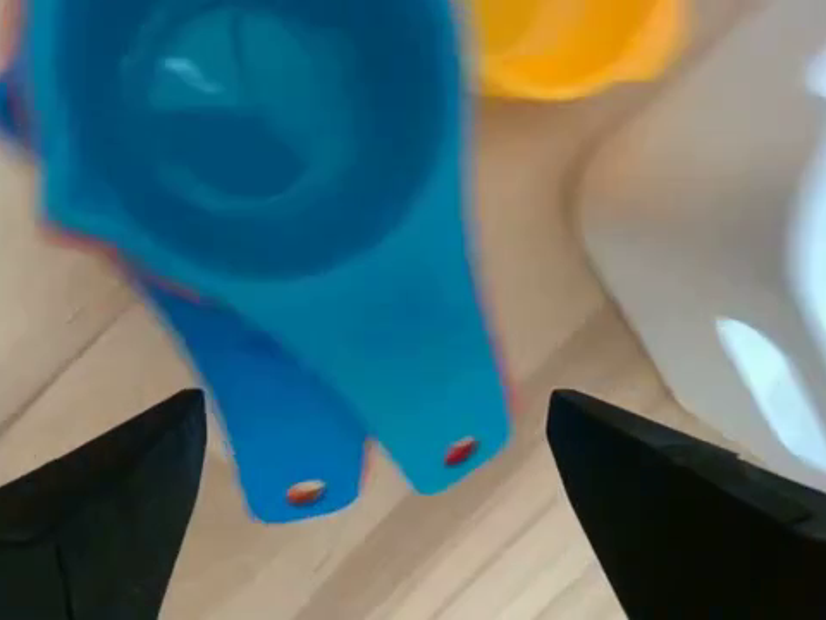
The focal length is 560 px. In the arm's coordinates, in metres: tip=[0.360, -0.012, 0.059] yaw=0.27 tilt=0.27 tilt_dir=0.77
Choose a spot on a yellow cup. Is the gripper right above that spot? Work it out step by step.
Yellow cup: at (570, 42)
Where the gripper would land: (370, 391)
Offset right in the picture ~ 0.068 m
Offset up in the picture ~ 0.082 m
Picture right, in the arm's axes = (cos(yaw), sin(yaw)) = (cos(0.27), sin(0.27)) = (0.964, 0.267)
Picture up, in the arm's axes = (-sin(yaw), cos(yaw)) = (-0.267, 0.964)
Move = offset right * picture right + offset up * picture up = 0.068 * (0.964, 0.267) + 0.082 * (-0.267, 0.964) = (0.044, 0.097) m
Goal = tip + move = (0.360, -0.012) + (0.044, 0.097) = (0.404, 0.085) m
Length of the move = sqrt(0.044**2 + 0.097**2) = 0.107 m
Lined up (within 0.02 m)? 0.107 >= 0.02, so no
